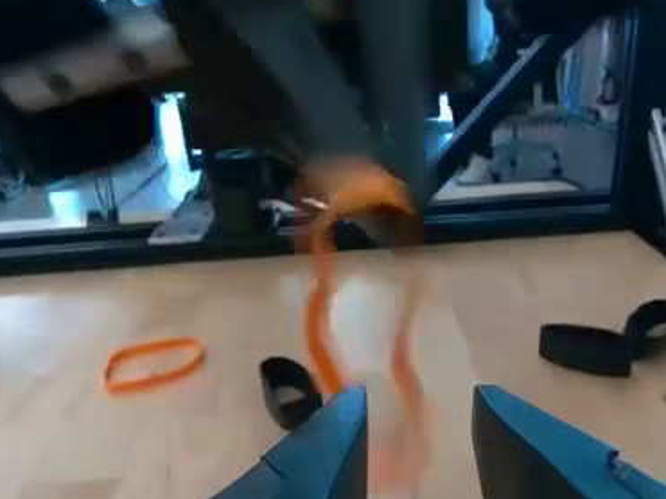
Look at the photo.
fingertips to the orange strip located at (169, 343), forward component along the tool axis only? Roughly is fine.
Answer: It's 0.27 m.
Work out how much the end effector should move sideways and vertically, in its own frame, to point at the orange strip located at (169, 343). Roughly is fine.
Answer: You'd move 0.15 m left and 0.10 m down.
